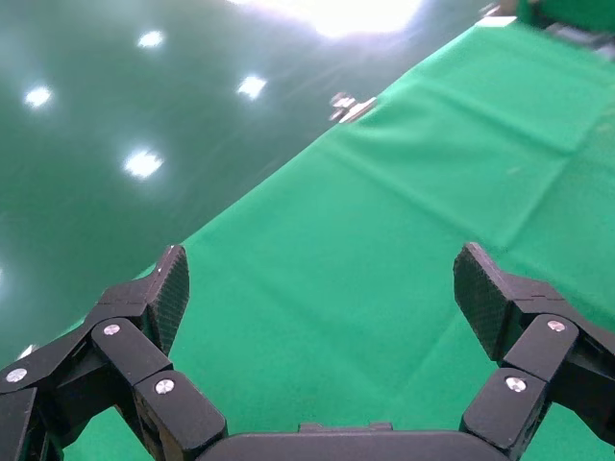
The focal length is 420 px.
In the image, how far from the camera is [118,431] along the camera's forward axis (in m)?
0.401

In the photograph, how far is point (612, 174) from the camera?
2.226 ft

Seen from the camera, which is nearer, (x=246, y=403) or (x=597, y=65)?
(x=246, y=403)

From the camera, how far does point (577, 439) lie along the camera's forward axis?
45.6 cm

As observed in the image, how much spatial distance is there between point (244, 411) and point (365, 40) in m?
0.739

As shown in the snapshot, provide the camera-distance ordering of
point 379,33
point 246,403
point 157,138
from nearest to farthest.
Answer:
point 246,403, point 157,138, point 379,33

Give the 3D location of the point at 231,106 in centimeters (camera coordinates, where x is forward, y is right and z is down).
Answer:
(69.3, -12.8, -20.7)

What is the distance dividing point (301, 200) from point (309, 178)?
0.145 feet

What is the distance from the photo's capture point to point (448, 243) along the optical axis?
22.83 inches

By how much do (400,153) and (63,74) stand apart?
1.864ft

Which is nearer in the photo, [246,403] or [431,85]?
[246,403]

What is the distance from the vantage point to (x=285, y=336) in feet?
1.563

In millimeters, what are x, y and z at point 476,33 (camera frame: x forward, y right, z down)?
(882, 351, -412)

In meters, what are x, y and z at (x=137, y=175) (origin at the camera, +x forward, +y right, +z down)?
(0.585, -0.241, -0.078)

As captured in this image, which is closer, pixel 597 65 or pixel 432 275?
pixel 432 275

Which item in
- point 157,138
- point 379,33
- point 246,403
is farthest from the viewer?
point 379,33

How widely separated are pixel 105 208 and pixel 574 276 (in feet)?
2.088

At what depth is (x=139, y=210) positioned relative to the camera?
1.811ft

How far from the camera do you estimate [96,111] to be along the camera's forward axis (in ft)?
2.112

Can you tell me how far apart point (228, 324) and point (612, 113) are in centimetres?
76.7

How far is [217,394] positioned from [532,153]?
0.607 m

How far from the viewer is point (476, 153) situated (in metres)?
0.681

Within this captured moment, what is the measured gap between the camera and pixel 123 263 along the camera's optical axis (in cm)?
50.5
